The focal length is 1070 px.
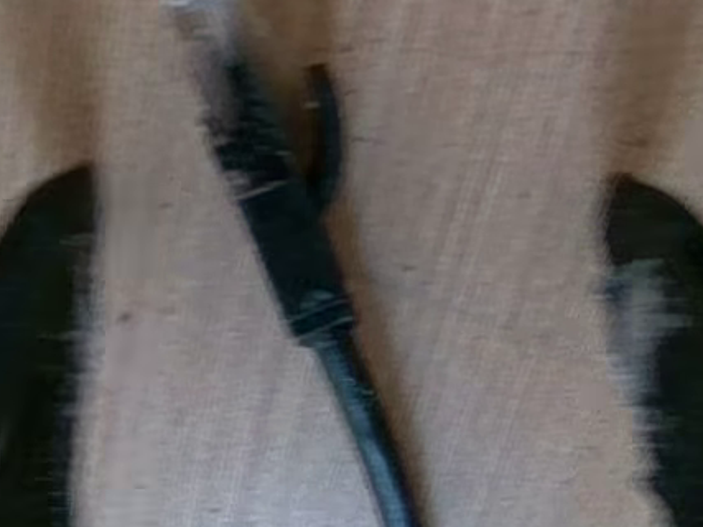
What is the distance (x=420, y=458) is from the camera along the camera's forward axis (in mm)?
140

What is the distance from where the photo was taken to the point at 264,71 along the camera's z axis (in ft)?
0.38

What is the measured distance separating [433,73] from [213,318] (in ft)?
0.13

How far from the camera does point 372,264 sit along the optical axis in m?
0.13

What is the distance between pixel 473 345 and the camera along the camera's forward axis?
0.437 feet

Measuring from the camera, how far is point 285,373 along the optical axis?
13.3cm

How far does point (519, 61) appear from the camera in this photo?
11.7 centimetres

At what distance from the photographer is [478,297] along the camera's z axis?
130 millimetres

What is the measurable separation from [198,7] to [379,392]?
0.05 meters

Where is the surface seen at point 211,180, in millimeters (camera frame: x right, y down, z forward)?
(-16, -9, 120)

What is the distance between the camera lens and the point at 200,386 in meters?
0.13

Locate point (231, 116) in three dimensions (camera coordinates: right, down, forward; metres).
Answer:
(-0.013, -0.016, 0.115)

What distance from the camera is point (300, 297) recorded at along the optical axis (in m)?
0.12

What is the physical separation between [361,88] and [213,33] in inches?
0.67

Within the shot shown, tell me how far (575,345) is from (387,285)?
0.081 feet

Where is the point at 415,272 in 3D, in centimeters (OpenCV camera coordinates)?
(0.7, 0.1, 12.8)
